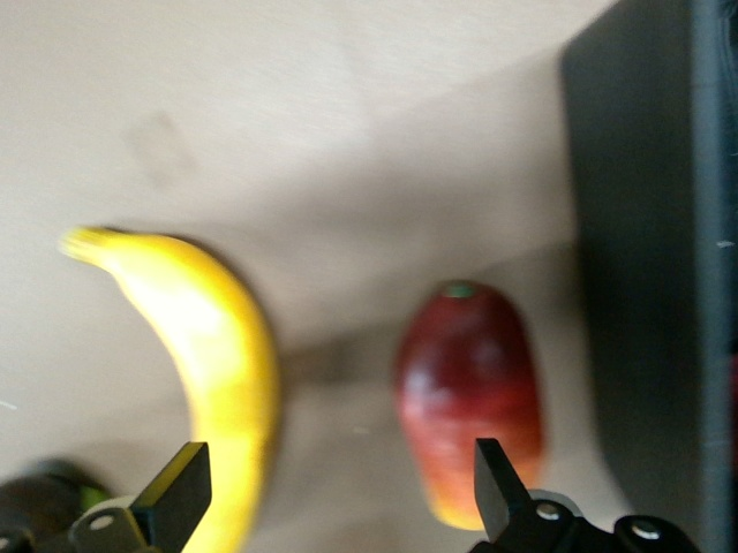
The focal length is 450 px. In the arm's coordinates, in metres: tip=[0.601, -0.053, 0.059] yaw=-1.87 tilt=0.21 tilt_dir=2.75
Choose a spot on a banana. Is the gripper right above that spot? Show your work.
Banana: pixel (211, 327)
Where the gripper would land: (354, 363)
Error right in the image ≈ -0.059 m
Error up in the image ≈ 0.033 m
Image right, in the arm's axes = (cos(yaw), sin(yaw)) = (cos(-1.87), sin(-1.87)) = (-0.295, -0.956)
Image up, in the arm's axes = (-sin(yaw), cos(yaw)) = (0.956, -0.295)
Move = error right × image right + error up × image up = -0.059 × (-0.295, -0.956) + 0.033 × (0.956, -0.295) = (0.049, 0.047) m
Goal = tip + move = (0.601, -0.053) + (0.049, 0.047) = (0.650, -0.006) m
Length of the move = √(0.049² + 0.047²) = 0.068 m
Lined up (within 0.02 m)? 0.068 ≥ 0.02, so no
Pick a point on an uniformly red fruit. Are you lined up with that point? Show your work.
Uniformly red fruit: pixel (465, 371)
Where the gripper would land: (354, 363)
Error right in the image ≈ 0.047 m
Error up in the image ≈ 0.022 m
Image right, in the arm's axes = (cos(yaw), sin(yaw)) = (cos(-1.87), sin(-1.87)) = (-0.295, -0.956)
Image up, in the arm's axes = (-sin(yaw), cos(yaw)) = (0.956, -0.295)
Move = error right × image right + error up × image up = 0.047 × (-0.295, -0.956) + 0.022 × (0.956, -0.295) = (0.007, -0.051) m
Goal = tip + move = (0.601, -0.053) + (0.007, -0.051) = (0.608, -0.104) m
Length of the move = √(0.007² + (-0.051)²) = 0.051 m
Lined up (within 0.02 m)? 0.051 ≥ 0.02, so no
